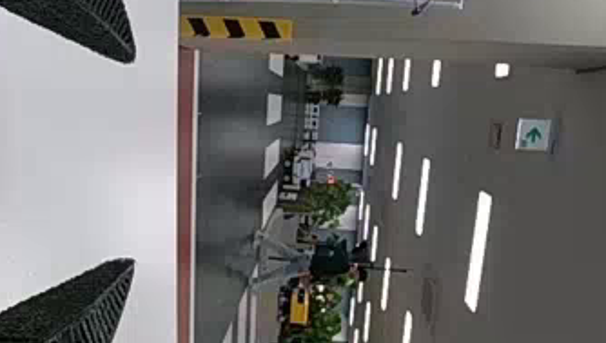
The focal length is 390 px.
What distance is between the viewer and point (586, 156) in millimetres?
2580

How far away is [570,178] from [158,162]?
9.901 ft

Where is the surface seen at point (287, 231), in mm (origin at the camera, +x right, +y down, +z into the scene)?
(-368, 1383, 9158)

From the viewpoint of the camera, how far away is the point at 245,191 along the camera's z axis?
5.36 metres

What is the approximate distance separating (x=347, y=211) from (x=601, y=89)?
769.2cm

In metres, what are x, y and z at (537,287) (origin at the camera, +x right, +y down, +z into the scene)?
(1.790, 0.886, 3.061)

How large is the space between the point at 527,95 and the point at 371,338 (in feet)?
22.97

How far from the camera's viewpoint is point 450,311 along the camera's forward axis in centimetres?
492.5

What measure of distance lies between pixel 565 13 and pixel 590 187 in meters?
1.21

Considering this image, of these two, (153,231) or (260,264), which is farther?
(260,264)

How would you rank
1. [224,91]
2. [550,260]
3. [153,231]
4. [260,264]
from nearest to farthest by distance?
[153,231]
[550,260]
[224,91]
[260,264]

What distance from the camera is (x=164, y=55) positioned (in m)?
0.48

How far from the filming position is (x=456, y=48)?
2.16 m

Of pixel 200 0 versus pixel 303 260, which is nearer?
pixel 200 0

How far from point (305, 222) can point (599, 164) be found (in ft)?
23.77

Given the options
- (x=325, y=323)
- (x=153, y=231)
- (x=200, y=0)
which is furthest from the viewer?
(x=325, y=323)

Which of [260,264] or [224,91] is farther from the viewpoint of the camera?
[260,264]

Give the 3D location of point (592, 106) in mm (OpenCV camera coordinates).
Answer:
(1856, -421, 2549)

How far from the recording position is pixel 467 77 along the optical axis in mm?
4858

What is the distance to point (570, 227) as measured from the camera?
2710mm

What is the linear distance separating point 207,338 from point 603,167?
11.749ft

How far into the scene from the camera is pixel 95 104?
1.158 feet

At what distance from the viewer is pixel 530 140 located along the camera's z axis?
2911 mm
